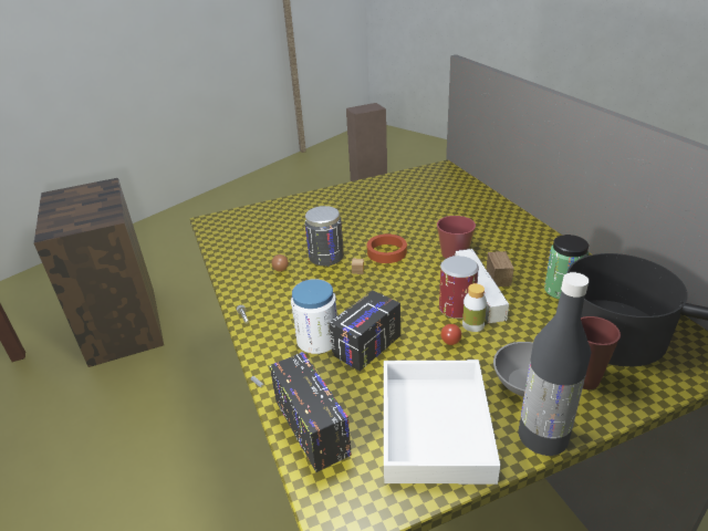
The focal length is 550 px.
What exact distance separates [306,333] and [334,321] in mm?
61

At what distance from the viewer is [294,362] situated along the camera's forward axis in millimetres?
904

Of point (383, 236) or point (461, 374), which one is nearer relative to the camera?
point (461, 374)

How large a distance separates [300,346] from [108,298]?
4.582 feet

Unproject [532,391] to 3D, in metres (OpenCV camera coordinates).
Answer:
(0.257, 0.181, 0.788)

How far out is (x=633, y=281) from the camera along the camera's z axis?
42.69 inches

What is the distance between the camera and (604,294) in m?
1.124

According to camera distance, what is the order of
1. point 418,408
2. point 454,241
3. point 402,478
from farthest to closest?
point 454,241 > point 418,408 > point 402,478

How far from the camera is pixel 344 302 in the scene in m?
1.178

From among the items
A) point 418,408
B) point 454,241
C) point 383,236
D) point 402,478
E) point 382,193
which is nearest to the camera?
point 402,478

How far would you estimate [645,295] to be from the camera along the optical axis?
1.078 m

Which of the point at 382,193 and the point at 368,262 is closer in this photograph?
the point at 368,262

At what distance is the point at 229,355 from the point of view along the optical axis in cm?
228.9

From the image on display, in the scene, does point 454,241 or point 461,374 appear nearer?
point 461,374

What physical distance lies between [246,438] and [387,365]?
1.147 metres

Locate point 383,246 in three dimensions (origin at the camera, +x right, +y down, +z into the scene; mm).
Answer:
(73, -48, 1361)

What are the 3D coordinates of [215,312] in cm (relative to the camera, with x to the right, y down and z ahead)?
(-64.4, 21.8, 254.1)

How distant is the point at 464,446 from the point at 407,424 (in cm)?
9.6

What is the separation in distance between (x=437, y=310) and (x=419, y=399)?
253 millimetres

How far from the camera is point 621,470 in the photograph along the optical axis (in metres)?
1.384

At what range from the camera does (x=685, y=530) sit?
4.041ft

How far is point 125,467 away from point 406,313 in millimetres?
1278

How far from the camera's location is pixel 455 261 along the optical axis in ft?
3.573
